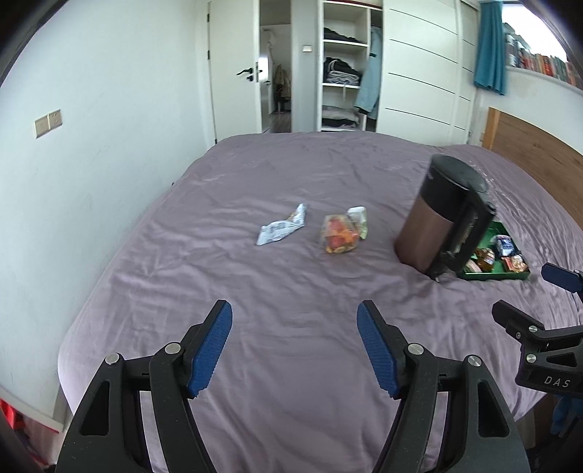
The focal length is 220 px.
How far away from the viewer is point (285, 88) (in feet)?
14.622

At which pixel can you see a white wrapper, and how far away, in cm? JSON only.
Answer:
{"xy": [282, 230], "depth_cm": 47.1}

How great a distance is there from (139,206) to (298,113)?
1.588 metres

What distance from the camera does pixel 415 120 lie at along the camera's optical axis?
1.336 m

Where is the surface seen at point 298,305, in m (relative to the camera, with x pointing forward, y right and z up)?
(0.343, 0.009, -0.095)

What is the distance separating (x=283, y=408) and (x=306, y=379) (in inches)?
1.96

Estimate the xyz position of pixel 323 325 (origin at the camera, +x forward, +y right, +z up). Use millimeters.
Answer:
(314, 45, -118)

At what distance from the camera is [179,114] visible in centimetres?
146.5

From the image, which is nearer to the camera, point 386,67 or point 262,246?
point 262,246

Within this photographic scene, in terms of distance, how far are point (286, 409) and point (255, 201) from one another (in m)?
0.481

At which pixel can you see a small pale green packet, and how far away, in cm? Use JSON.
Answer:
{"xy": [359, 221], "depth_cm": 42.9}

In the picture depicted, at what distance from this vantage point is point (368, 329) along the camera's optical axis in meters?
0.093

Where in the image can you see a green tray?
(496,228)

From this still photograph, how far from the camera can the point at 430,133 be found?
4.559 feet

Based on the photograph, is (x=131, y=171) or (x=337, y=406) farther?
(x=131, y=171)

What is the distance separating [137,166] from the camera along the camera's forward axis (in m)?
1.101

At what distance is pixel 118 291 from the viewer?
0.334 meters

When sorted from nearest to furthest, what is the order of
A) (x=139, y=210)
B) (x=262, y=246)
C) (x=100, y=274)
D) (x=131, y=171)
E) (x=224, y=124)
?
(x=262, y=246) < (x=100, y=274) < (x=131, y=171) < (x=139, y=210) < (x=224, y=124)

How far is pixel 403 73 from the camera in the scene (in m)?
1.109

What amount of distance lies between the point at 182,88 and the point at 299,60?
3.476 ft

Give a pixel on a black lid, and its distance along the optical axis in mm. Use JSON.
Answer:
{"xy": [459, 172], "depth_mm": 287}
